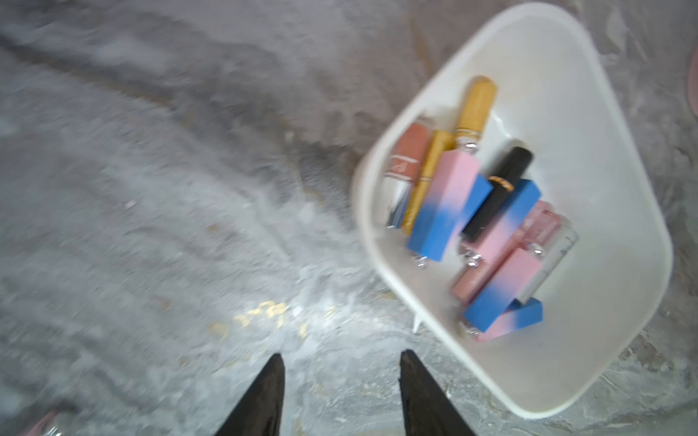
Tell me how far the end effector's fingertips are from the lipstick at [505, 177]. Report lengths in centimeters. 18.3
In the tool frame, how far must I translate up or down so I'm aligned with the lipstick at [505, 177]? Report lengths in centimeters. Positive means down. -3.0
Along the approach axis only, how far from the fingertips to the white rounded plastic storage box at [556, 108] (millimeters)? 127
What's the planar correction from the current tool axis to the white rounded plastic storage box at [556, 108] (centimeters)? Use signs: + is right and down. 15.2, -7.8
